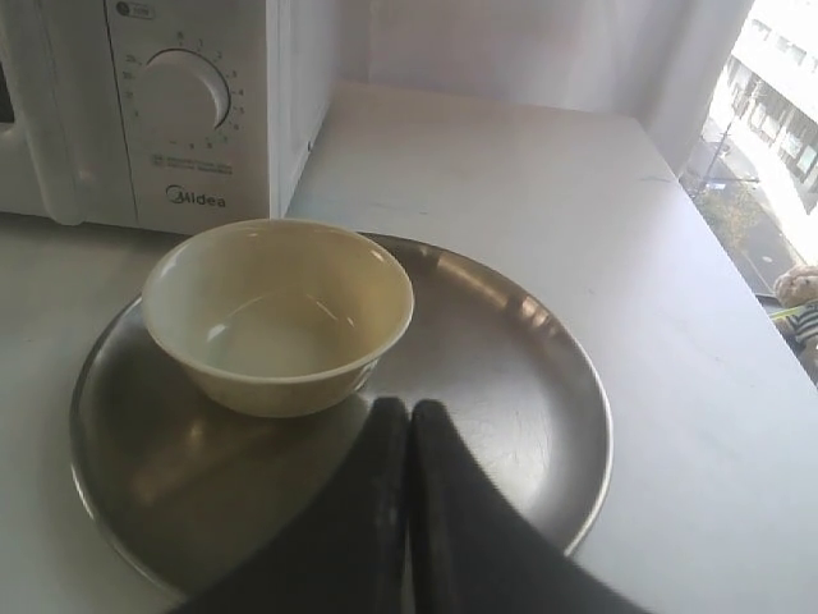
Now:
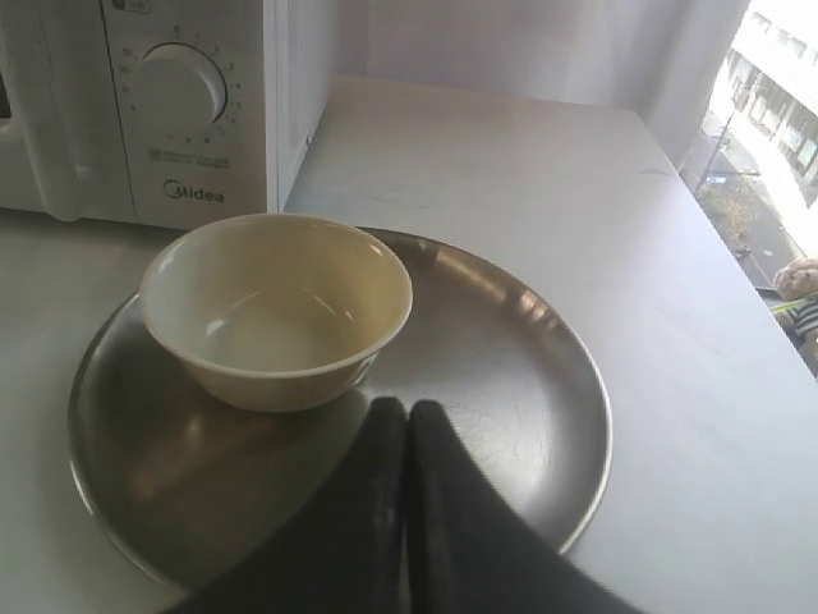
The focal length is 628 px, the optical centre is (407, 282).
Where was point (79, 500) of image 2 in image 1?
[80, 504]
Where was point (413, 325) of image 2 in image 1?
[414, 331]
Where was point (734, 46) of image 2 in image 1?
[734, 53]
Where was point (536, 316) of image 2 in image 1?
[537, 322]
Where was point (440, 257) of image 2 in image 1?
[441, 263]
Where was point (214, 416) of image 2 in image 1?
[215, 421]
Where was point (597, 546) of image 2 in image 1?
[598, 553]
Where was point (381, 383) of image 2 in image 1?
[382, 389]
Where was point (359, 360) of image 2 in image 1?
[360, 366]
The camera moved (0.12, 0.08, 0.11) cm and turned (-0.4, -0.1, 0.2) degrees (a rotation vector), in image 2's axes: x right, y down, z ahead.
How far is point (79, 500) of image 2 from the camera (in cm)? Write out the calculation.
Same point in image 1: (80, 504)
Lens distortion: small
With the camera's turn undone = (80, 504) rotated by (0.4, 0.1, -0.2) degrees = (83, 500)
Shift in x = 83 - 79 = 4 px, too small to triangulate
Depth ≈ 26.6 cm
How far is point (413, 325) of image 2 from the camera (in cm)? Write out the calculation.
Same point in image 1: (414, 331)
Lens distortion: small
With the camera's turn undone = (414, 331) rotated by (0.4, 0.1, -0.2) degrees = (415, 327)
Shift in x = 415 - 413 = 2 px, too small to triangulate
Depth ≈ 37.8 cm
